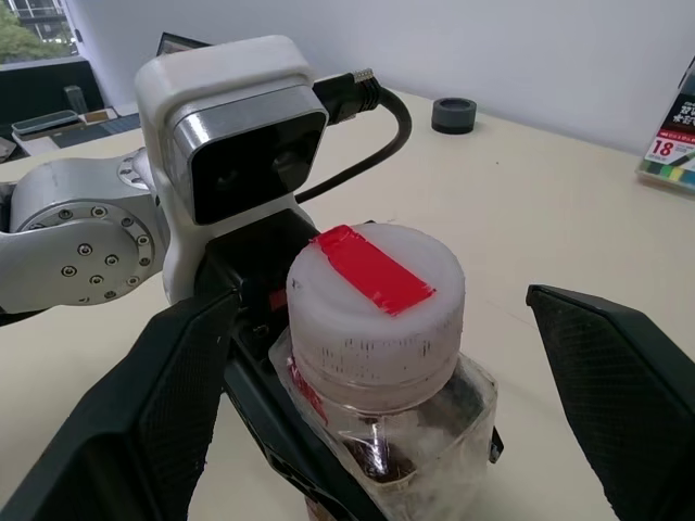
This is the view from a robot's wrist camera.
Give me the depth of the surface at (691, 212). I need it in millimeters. It's 443 millimeters away.
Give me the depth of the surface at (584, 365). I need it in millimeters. It's 80 millimeters away.
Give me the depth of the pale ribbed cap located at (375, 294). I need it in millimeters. It's 88 millimeters away.
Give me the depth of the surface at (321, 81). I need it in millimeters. It's 130 millimeters away.
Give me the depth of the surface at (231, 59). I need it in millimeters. It's 106 millimeters away.
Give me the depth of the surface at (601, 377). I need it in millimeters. It's 75 millimeters away.
